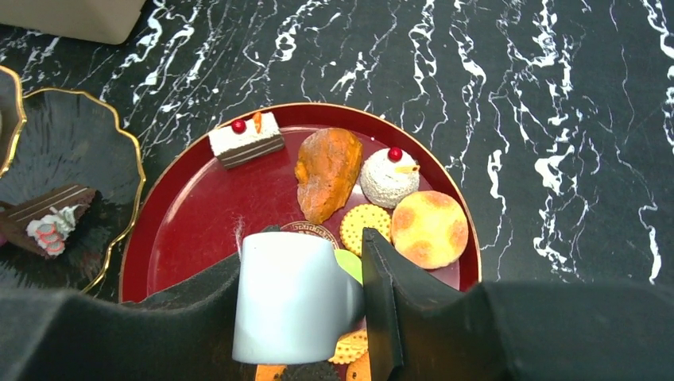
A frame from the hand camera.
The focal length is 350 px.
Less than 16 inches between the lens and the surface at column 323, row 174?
yes
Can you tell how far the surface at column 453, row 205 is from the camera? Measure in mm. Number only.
290
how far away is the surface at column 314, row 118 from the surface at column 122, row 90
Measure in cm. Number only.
23.1
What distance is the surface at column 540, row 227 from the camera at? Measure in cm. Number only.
31.8
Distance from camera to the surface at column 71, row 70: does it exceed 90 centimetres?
no
